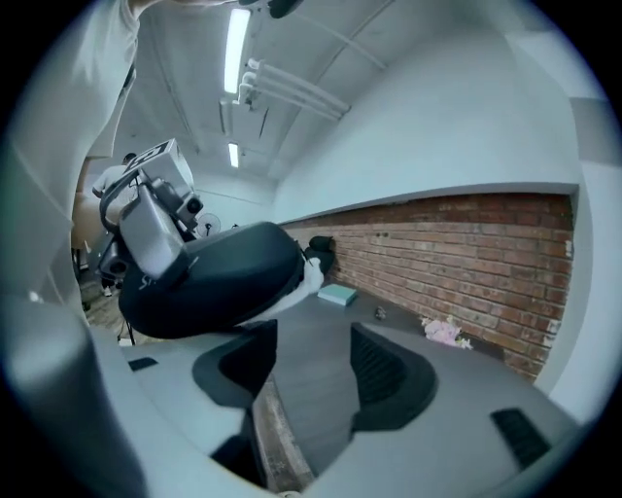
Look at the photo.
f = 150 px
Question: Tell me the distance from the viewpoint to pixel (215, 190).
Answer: It's roughly 3.774 m from the lens.

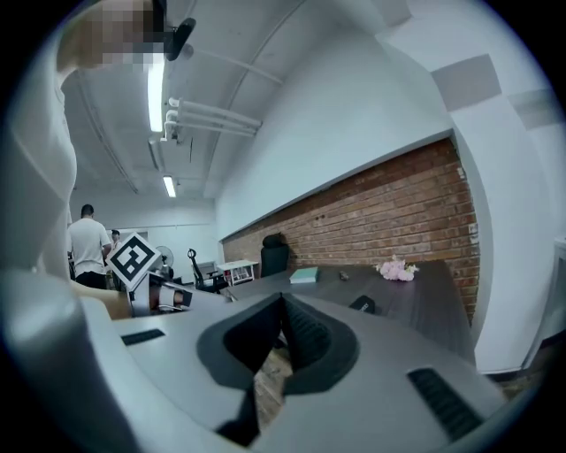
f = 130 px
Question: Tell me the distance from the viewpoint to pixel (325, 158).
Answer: It's roughly 0.937 m from the lens.

